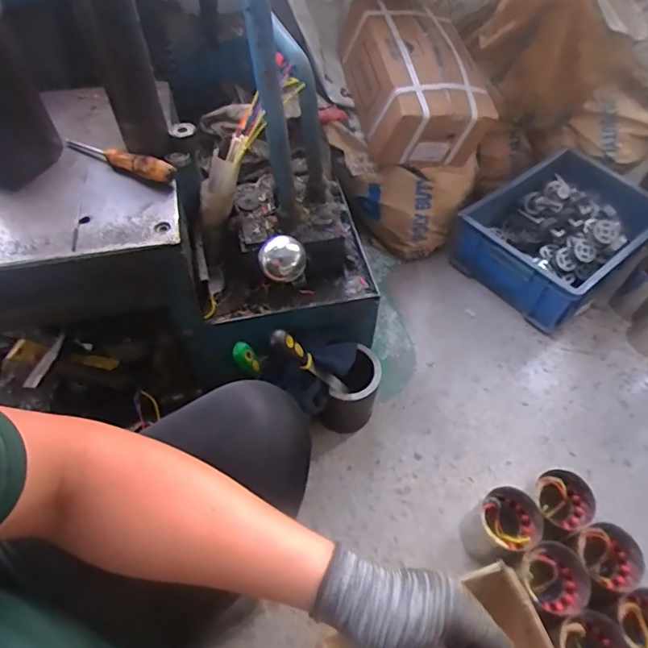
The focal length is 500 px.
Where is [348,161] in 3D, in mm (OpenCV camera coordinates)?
(55, -360, 1116)

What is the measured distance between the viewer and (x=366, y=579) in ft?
1.33

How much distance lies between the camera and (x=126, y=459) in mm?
383

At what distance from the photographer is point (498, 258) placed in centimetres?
105.4

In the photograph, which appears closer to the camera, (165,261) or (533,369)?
(165,261)

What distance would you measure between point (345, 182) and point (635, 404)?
2.464 ft

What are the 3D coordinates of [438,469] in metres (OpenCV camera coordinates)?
(0.209, 0.265, 0.914)

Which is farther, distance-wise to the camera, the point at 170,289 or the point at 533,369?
the point at 533,369

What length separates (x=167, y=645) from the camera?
45.5 centimetres

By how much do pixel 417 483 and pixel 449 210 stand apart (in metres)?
0.59

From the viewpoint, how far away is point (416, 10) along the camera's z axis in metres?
1.10

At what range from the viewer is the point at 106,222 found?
0.63 metres

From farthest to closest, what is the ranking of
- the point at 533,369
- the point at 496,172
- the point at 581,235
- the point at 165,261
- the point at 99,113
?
the point at 496,172
the point at 581,235
the point at 533,369
the point at 99,113
the point at 165,261

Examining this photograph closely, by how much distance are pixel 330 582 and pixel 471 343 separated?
73.6cm

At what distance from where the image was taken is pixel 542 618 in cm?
68.8

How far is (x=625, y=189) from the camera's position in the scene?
3.757ft

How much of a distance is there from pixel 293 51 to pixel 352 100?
1.490 feet

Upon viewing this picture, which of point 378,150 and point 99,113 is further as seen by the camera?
point 378,150

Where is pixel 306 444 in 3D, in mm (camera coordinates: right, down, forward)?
(-18, 126, 527)

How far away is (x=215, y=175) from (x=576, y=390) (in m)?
0.78

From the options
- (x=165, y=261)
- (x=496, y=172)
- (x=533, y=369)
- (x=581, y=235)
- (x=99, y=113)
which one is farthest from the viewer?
(x=496, y=172)

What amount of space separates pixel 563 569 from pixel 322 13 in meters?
1.20

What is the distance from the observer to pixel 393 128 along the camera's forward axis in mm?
952
